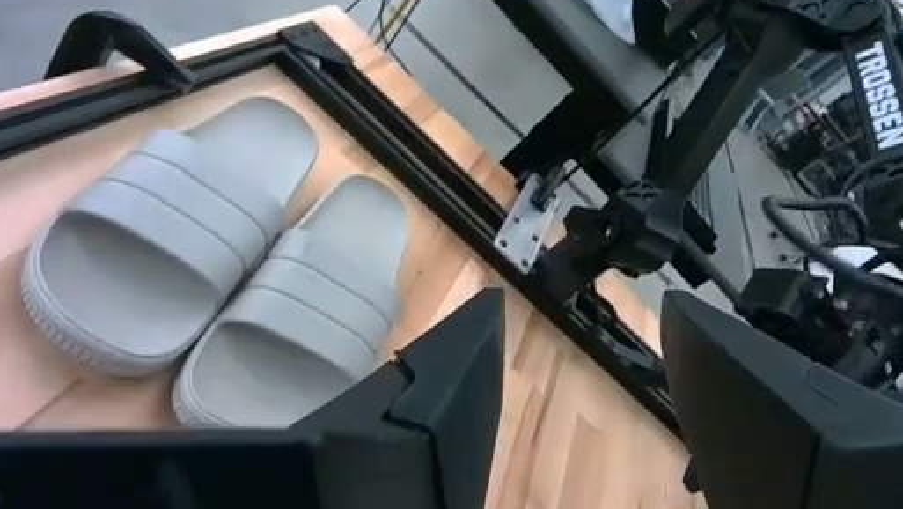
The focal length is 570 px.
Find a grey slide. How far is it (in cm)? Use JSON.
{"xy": [150, 245], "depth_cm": 31.2}
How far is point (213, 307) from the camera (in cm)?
33.0
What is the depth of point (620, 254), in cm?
55.5
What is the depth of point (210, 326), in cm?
33.1
